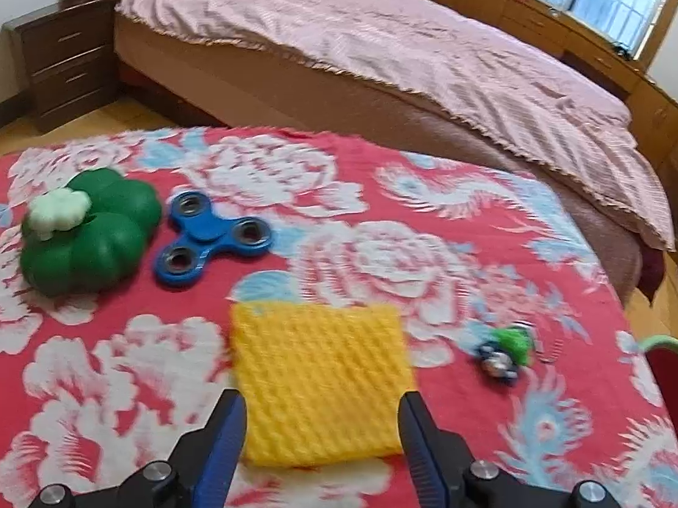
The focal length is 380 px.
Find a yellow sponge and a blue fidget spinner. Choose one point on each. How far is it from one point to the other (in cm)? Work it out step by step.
Yellow sponge: pixel (323, 377), depth ≈ 16.1 cm
Blue fidget spinner: pixel (248, 236), depth ≈ 21.6 cm
Gap across the image ≈ 8.5 cm
Depth gap = 21.6 - 16.1 = 5.5 cm
Total distance = sqrt(gap across the image^2 + depth gap^2) = sqrt(8.5^2 + 5.5^2) = 10.1 cm
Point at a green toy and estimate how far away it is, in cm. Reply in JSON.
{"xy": [88, 233], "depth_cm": 16.6}
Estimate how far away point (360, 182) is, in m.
0.27
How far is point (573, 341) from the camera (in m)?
0.22
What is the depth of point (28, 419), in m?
0.13
